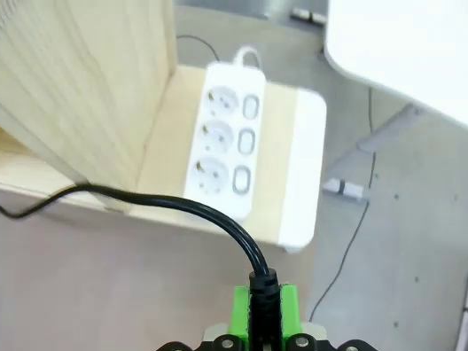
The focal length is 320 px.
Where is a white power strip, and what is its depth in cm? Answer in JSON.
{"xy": [230, 151], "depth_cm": 32.1}
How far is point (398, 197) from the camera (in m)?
1.451
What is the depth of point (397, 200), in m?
1.447
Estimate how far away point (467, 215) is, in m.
1.528
